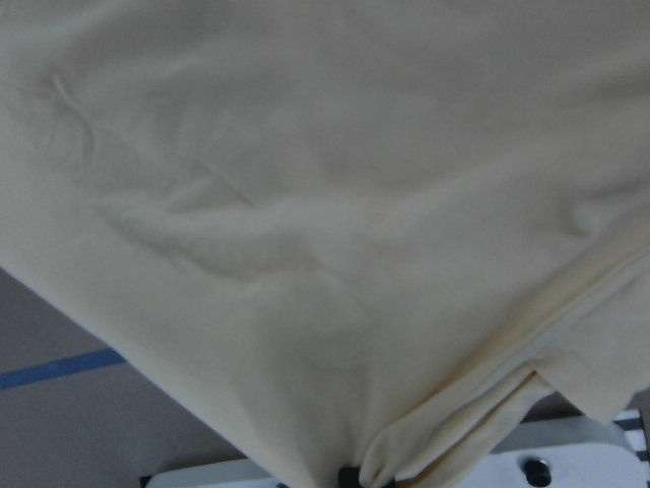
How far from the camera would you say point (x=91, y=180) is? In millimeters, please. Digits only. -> 187
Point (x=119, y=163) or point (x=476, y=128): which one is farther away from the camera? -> point (x=119, y=163)
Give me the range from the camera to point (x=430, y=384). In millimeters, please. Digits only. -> 161
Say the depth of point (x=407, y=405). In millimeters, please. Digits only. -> 161
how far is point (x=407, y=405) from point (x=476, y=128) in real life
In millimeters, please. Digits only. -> 97
